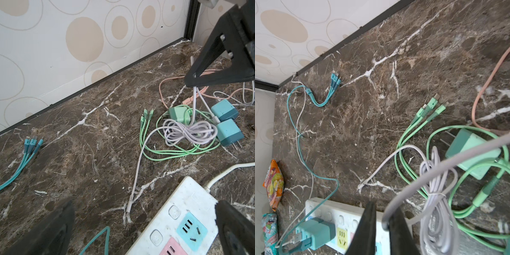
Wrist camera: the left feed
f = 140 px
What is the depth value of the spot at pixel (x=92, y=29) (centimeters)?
That's 40 centimeters.

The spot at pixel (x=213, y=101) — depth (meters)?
0.36 meters from the camera.

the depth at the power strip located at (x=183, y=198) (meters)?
Around 0.22 meters.

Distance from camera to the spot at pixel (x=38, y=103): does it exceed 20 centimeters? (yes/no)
Yes

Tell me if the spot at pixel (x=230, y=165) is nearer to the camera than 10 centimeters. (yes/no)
No

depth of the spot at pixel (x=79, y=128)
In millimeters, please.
Roughly 367 millimeters.

